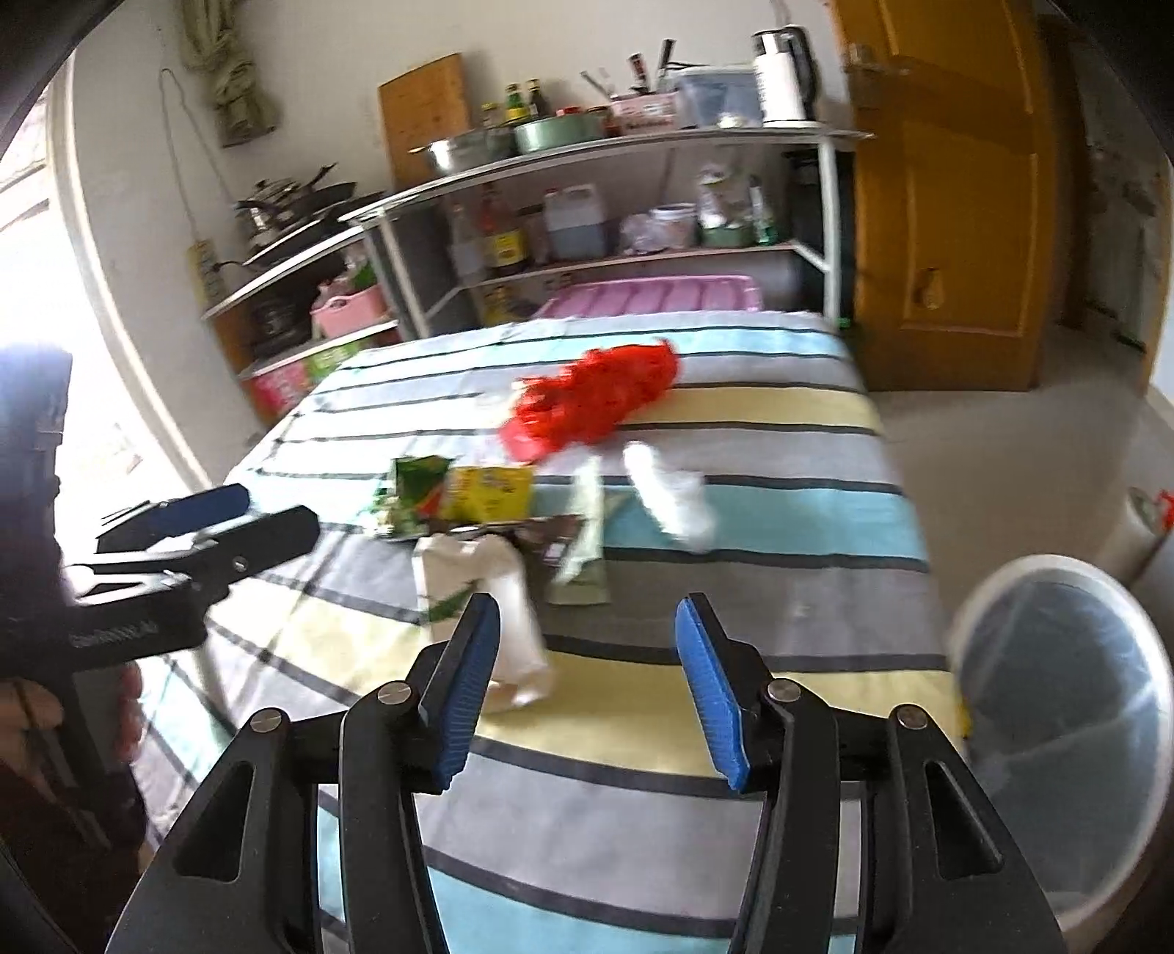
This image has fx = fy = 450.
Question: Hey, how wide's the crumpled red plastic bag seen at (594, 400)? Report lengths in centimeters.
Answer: 5.0 centimeters wide.

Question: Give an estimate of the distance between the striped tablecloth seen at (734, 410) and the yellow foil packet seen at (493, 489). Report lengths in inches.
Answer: It's about 6.3 inches.

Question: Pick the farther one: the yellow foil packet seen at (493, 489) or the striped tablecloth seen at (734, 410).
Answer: The striped tablecloth is the more distant one.

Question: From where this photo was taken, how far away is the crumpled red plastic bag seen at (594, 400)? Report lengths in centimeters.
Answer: Maybe 25.8 centimeters.

